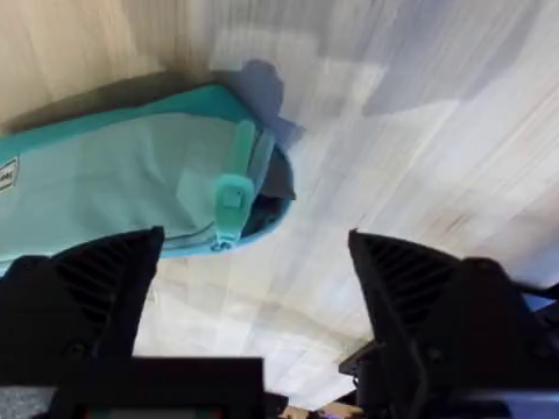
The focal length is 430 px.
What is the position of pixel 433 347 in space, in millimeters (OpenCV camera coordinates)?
(41, 37, 116)

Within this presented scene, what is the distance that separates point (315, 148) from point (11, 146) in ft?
0.674

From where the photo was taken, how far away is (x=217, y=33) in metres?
0.211

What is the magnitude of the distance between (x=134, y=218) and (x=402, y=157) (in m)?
0.162

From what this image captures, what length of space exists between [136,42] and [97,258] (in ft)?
0.435

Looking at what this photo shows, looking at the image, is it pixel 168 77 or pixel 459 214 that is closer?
pixel 168 77

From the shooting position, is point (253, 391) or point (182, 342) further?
point (182, 342)

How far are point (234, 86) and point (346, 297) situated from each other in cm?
28.6

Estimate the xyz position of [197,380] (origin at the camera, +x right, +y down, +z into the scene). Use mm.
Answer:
(-20, 40, 100)

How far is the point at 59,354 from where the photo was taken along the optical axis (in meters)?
0.105

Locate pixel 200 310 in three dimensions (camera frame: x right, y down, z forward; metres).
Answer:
(-0.106, 0.135, 0.568)

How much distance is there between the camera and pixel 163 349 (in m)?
0.793

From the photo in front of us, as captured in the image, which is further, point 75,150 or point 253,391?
point 75,150

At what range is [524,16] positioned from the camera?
0.608ft

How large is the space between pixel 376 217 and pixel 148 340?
57.7cm

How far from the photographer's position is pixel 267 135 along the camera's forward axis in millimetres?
220

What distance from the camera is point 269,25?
20.3 cm

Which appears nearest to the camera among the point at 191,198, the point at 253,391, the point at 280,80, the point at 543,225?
the point at 253,391

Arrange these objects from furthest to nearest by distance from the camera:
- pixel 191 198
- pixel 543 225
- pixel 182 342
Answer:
1. pixel 182 342
2. pixel 543 225
3. pixel 191 198

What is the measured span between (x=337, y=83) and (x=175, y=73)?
0.295 feet

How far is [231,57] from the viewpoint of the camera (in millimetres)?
222

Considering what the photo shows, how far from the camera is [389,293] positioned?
142 millimetres

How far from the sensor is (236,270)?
442 millimetres
